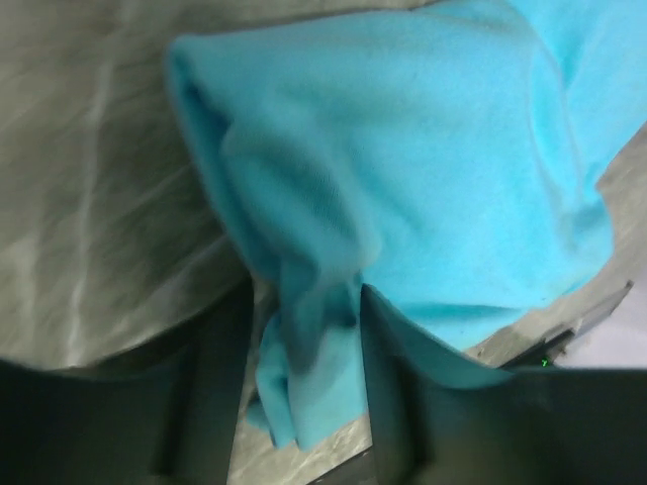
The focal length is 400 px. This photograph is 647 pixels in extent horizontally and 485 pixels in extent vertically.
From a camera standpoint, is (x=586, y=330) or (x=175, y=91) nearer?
(x=175, y=91)

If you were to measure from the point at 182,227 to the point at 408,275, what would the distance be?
0.294 feet

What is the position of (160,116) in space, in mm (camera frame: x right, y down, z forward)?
(-41, -33, 100)

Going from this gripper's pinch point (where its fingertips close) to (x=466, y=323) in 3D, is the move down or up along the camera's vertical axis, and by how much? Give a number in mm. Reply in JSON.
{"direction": "down", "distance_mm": 24}

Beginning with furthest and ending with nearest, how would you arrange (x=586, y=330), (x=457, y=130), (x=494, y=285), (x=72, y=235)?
(x=586, y=330) > (x=494, y=285) > (x=457, y=130) > (x=72, y=235)

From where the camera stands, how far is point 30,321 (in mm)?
113

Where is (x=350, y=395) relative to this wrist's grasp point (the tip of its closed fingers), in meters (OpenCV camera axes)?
(0.019, 0.053, 0.035)

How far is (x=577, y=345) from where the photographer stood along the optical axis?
0.75 meters

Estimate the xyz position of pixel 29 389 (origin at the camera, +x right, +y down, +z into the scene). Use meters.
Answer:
(-0.030, 0.015, 0.040)

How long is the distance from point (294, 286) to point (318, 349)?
0.116 ft

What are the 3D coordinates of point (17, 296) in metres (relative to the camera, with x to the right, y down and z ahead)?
(-0.083, 0.014, 0.107)

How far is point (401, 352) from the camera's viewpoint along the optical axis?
83 millimetres

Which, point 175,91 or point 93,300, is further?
point 93,300

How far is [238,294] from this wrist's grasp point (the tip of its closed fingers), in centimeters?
3.1

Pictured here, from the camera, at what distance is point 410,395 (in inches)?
2.37

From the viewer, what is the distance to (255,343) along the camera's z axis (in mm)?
174

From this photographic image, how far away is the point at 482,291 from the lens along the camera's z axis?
0.19 m

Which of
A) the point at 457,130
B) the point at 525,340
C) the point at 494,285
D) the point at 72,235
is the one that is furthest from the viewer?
the point at 525,340

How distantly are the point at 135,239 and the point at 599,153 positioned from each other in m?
0.22

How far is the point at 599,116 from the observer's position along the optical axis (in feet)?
0.61

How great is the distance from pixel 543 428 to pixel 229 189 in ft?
0.31

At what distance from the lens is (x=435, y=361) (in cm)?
7.7

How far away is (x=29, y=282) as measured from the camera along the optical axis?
0.11 meters

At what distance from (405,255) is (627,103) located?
0.14 meters

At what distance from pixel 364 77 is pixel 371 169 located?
0.03 m

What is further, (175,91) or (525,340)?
(525,340)

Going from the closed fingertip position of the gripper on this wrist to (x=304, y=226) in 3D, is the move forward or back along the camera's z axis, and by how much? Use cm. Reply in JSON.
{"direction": "back", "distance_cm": 3.5}
